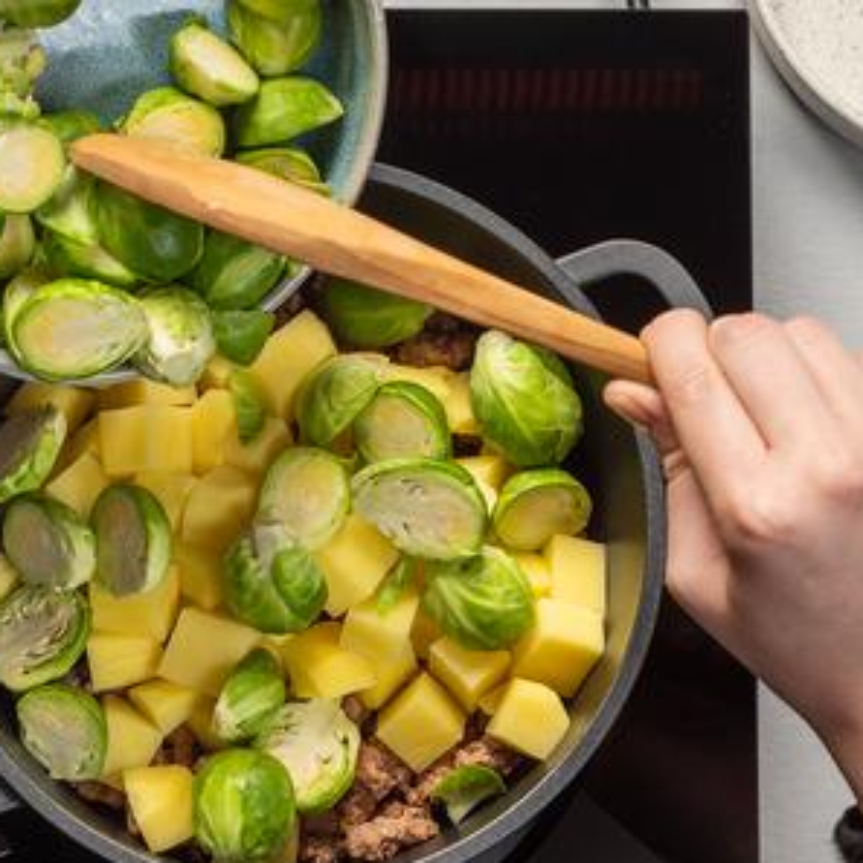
The distance from the camera to the black cooking pot is 100.0 cm.
The distance from the camera to the wooden spoon is 88.8 cm.
The distance from the camera to the halved brussels sprout at pixel 77,329 is 89.2 cm.
The distance from the camera to the spot at 178,576 is 101.9 cm.
The distance from the camera to the brussels sprout half at pixel 524,399 is 100.2 cm.
